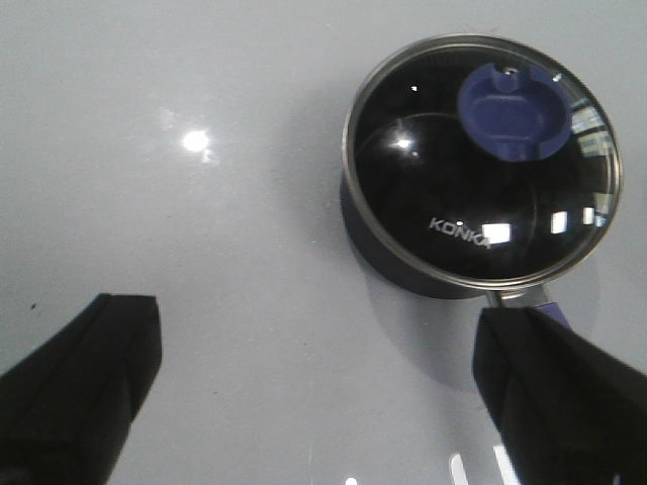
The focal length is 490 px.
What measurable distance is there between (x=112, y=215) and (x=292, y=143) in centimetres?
14.9

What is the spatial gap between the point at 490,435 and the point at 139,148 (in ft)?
1.100

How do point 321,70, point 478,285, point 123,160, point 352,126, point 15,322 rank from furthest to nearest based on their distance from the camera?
point 321,70 → point 123,160 → point 15,322 → point 352,126 → point 478,285

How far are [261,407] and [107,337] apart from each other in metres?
0.267

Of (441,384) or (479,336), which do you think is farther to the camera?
(441,384)

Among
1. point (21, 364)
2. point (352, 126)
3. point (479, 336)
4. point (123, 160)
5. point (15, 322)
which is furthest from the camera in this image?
point (123, 160)

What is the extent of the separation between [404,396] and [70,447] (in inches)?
11.97

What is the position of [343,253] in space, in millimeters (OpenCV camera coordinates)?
(14, 25, 377)

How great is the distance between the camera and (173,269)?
0.365 meters

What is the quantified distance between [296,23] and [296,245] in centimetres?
20.5

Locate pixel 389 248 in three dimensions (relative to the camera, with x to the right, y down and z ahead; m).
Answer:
(0.038, 0.016, 0.287)

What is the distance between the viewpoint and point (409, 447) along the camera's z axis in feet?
1.105

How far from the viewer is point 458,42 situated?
33.3 cm

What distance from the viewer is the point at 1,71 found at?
40.8 cm

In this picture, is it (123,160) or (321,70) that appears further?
(321,70)

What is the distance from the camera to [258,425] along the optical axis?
335 millimetres

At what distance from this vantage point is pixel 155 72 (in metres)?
0.417

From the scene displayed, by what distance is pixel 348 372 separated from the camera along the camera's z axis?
0.350 m

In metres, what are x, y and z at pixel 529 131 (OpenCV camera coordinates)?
(0.108, -0.047, 0.264)

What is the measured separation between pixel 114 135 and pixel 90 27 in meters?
0.108

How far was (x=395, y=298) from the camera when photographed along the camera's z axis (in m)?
0.368

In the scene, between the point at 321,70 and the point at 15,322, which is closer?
the point at 15,322

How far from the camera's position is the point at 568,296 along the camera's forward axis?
379mm
